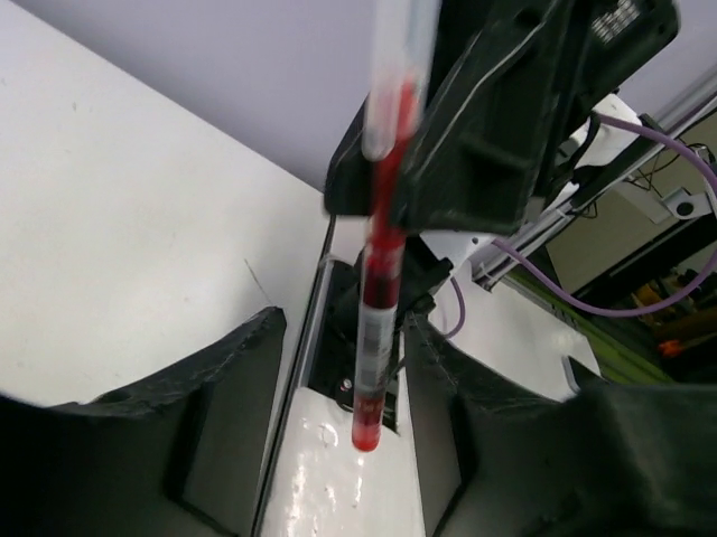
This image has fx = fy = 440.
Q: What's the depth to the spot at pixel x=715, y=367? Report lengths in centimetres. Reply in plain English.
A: From the lens, the spot at pixel x=715, y=367 is about 338.9 centimetres away.
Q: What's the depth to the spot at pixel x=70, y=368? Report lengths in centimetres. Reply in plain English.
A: From the lens, the spot at pixel x=70, y=368 is about 32.7 centimetres away.
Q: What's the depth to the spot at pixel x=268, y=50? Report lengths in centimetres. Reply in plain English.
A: From the lens, the spot at pixel x=268, y=50 is about 59.7 centimetres away.
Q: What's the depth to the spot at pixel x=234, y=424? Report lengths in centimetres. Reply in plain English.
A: From the lens, the spot at pixel x=234, y=424 is about 9.6 centimetres away.
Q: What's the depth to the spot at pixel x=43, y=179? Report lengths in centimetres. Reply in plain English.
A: From the lens, the spot at pixel x=43, y=179 is about 41.5 centimetres away.
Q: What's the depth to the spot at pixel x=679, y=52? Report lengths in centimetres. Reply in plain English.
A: From the lens, the spot at pixel x=679, y=52 is about 54.8 centimetres away.
